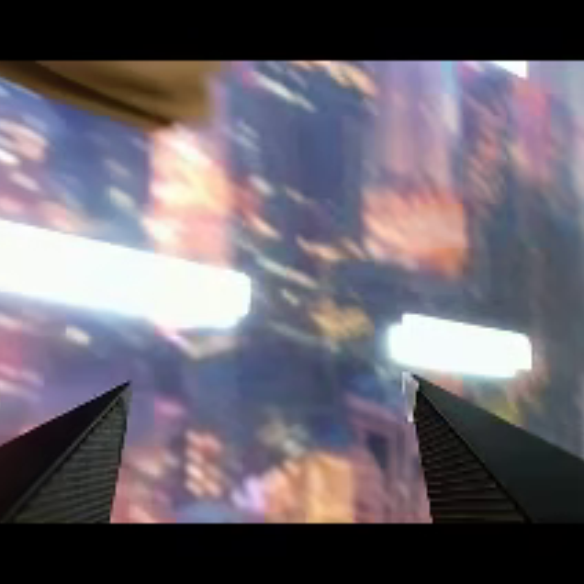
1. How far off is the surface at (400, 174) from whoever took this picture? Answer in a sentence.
The camera is 19.2 inches from the surface at (400, 174).
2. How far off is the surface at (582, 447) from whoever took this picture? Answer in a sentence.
The camera is 23.9 inches from the surface at (582, 447).
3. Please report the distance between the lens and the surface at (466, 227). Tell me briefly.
Somewhere near 21.0 inches.
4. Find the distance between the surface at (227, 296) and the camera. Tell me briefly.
Somewhere near 15.0 inches.
